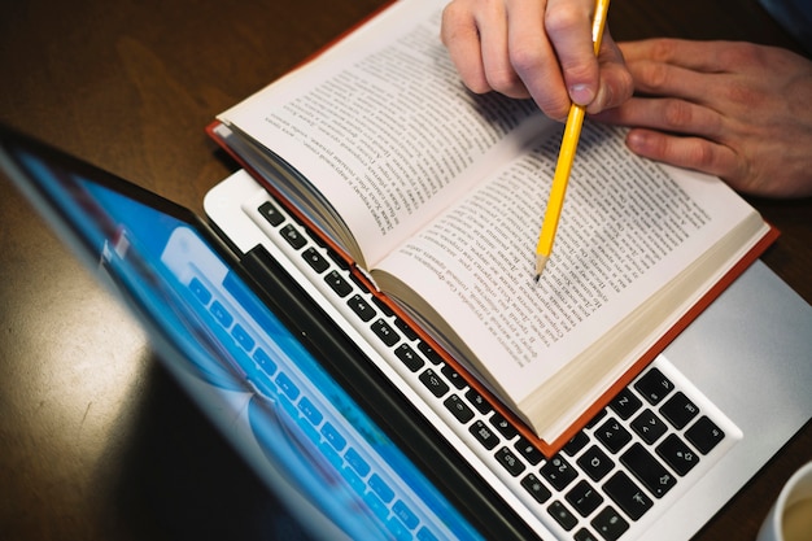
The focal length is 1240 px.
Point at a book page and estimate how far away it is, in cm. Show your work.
Location: (584, 262)
Endpoints: (423, 309), (724, 184)
Size in the image = √((724 - 423)² + (309 - 184)²) = 326 px
Actual size ≈ 15.9 cm
Distance from the camera = focal length × actual size / size in the image = 1240 × 15.9 / 326 = 60.5 cm
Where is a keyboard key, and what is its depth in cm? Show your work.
Location: (647, 470)
Endpoints: (628, 450), (669, 489)
Size in the image = √((669 - 628)² + (489 - 450)²) = 57 px
Actual size ≈ 2.7 cm
Distance from the camera = focal length × actual size / size in the image = 1240 × 2.7 / 57 = 58.7 cm
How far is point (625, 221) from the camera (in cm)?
62.0
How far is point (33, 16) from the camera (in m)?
0.69
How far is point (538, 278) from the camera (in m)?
0.59
